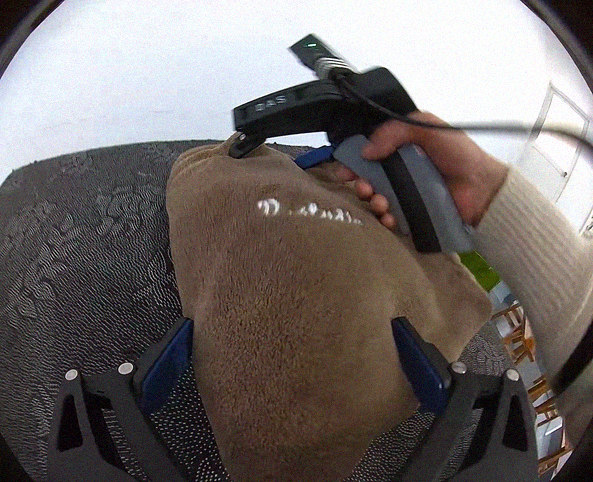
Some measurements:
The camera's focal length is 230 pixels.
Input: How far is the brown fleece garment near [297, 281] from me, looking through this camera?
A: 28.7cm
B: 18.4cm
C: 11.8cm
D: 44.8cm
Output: C: 11.8cm
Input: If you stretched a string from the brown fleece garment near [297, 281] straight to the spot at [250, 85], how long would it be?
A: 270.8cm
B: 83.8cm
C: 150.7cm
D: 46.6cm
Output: D: 46.6cm
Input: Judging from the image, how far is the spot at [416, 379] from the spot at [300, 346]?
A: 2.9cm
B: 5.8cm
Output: B: 5.8cm
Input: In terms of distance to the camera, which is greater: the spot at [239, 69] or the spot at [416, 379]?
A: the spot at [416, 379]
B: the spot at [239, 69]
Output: B: the spot at [239, 69]
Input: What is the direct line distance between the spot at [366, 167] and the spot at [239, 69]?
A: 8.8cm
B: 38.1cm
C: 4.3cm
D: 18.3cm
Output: B: 38.1cm
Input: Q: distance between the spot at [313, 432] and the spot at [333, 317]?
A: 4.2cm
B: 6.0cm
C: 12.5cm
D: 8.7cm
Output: B: 6.0cm
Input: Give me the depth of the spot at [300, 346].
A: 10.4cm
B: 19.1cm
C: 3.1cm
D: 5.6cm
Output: A: 10.4cm
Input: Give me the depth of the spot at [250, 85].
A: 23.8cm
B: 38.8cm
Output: B: 38.8cm
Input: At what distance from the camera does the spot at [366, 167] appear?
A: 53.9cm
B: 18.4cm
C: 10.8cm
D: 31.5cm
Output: B: 18.4cm
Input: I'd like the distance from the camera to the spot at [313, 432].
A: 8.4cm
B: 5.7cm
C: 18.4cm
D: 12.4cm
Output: A: 8.4cm
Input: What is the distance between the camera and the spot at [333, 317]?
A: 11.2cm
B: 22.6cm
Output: A: 11.2cm
